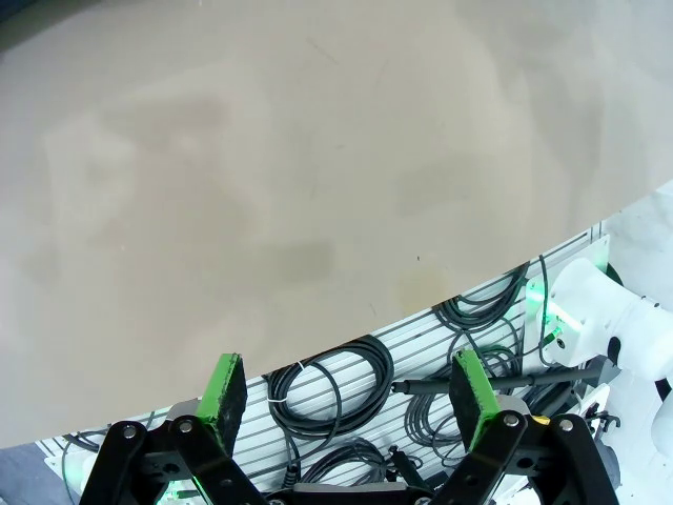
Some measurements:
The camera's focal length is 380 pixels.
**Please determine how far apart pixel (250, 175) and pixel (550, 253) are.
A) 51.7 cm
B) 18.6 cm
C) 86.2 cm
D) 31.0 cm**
A

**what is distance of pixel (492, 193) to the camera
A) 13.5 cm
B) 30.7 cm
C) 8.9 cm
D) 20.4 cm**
B

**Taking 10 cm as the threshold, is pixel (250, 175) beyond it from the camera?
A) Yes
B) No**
A

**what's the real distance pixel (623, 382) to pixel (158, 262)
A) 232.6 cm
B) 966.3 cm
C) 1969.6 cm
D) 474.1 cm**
A

